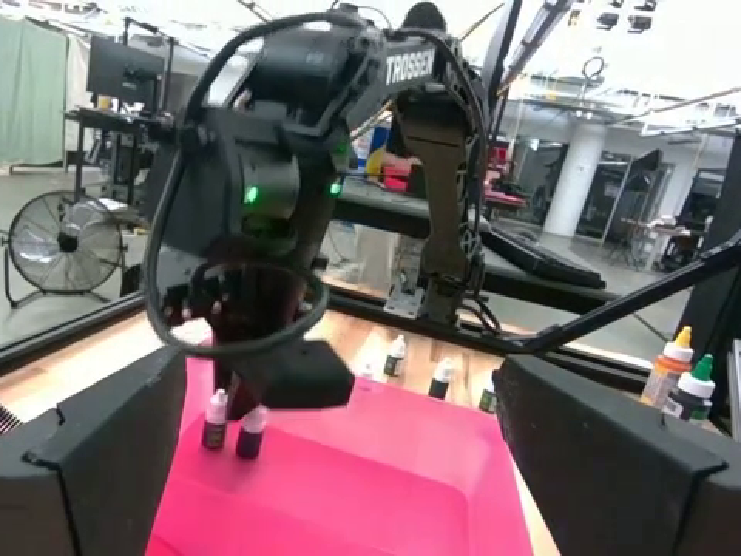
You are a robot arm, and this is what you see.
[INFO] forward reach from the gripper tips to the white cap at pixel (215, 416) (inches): 10
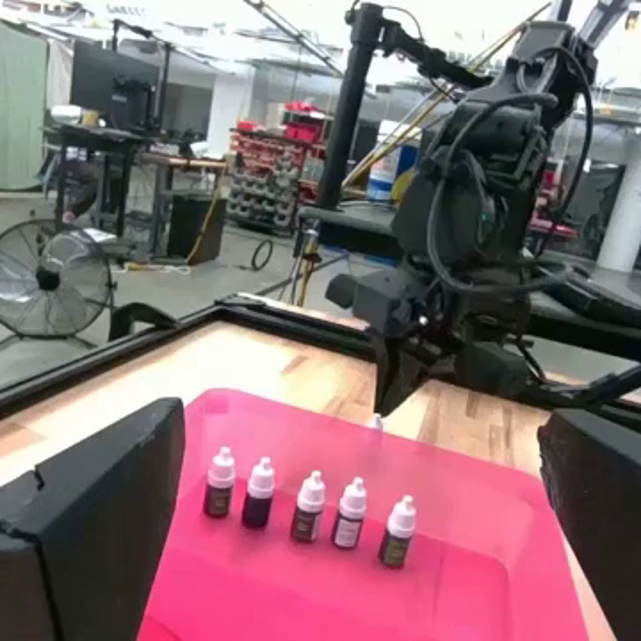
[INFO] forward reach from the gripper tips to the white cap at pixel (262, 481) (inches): 10
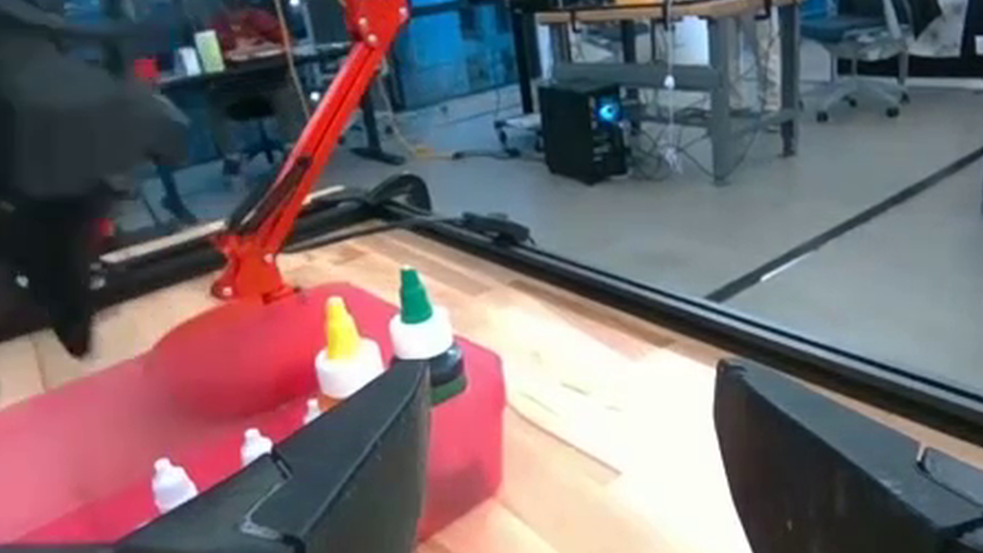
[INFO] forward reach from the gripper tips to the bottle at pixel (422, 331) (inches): 8
